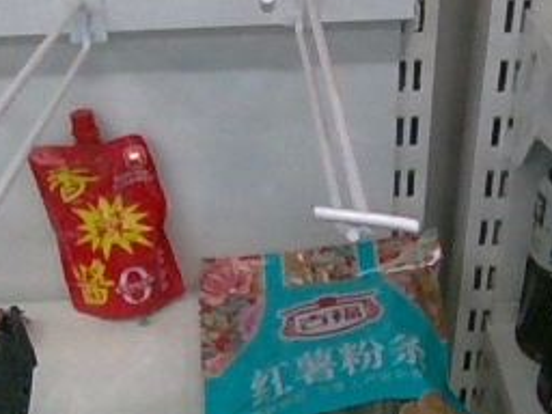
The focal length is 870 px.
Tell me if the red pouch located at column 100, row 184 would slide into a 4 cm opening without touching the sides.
No

